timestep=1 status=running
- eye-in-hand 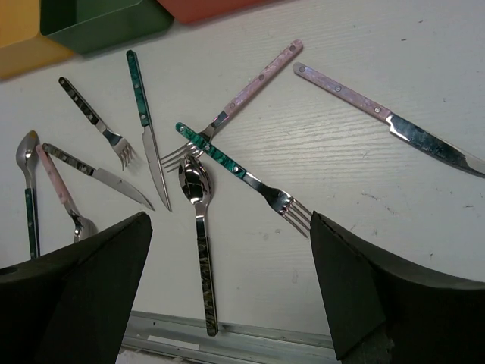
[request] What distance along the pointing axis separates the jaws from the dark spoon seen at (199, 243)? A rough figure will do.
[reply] About 88 mm
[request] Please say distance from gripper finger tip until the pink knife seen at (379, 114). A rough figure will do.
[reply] About 224 mm
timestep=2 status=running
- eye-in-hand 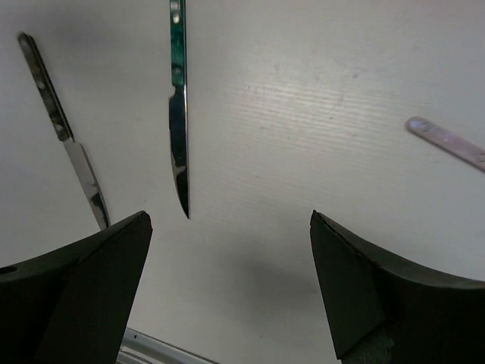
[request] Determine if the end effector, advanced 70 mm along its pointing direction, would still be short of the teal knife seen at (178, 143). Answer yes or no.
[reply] Yes
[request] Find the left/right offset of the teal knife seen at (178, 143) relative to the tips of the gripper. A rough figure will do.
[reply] Left: 54 mm
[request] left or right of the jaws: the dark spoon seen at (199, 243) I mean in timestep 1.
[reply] Left
